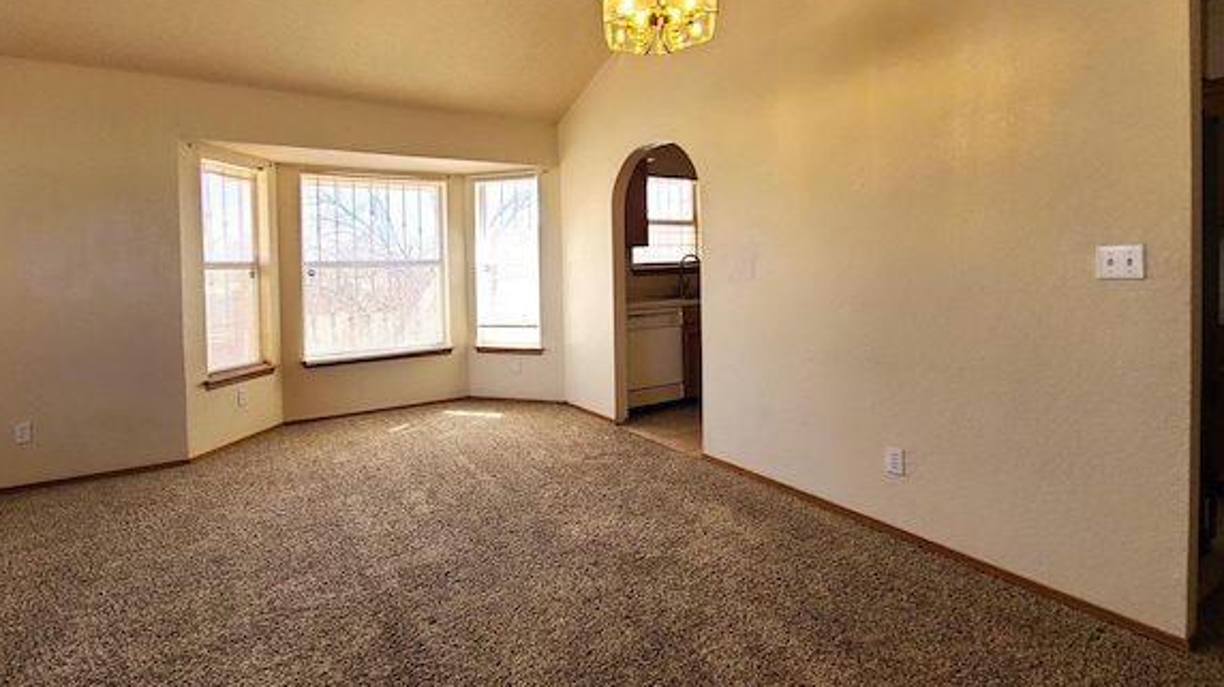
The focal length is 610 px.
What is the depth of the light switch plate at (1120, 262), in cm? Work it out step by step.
Endpoints: (1094, 262), (1145, 262)
Real span ≈ 16.6 cm
Apparent span = 1145 − 1094 = 51 px
Depth = focal length × real span ÷ apparent span = 610 × 16.6 ÷ 51 = 198.5 cm
